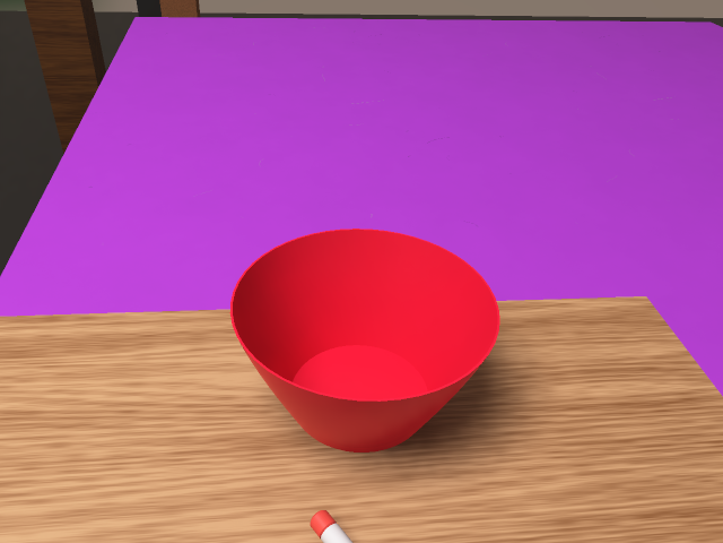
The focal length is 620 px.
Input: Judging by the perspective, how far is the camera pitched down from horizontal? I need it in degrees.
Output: 36°.
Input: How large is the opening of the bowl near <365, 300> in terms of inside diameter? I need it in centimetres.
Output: 12 cm.
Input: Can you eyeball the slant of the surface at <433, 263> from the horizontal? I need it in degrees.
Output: 71°.
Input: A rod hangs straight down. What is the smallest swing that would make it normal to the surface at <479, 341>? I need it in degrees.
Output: 70°.
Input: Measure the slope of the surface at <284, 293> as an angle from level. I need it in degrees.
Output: 69°.
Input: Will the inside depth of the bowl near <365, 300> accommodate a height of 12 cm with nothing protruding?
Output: No.
